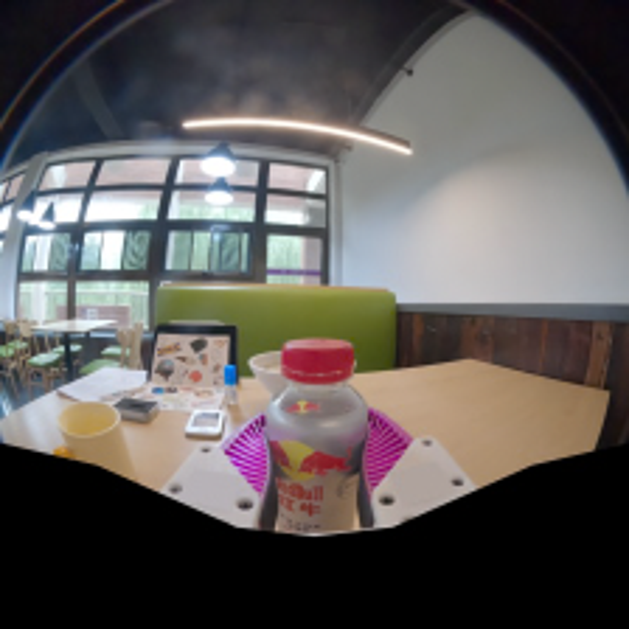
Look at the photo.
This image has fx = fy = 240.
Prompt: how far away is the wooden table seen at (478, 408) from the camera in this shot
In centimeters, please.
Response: About 38.6 cm

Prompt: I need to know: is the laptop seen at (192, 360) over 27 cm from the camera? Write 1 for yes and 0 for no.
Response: 1

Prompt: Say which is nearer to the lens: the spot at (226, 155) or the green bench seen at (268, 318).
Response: The green bench seen at (268, 318)

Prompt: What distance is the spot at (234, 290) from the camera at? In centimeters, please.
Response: About 111.6 cm

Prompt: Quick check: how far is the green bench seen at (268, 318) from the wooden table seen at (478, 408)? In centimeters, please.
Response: About 95.7 cm

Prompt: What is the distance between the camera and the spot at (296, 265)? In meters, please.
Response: About 2.985 m

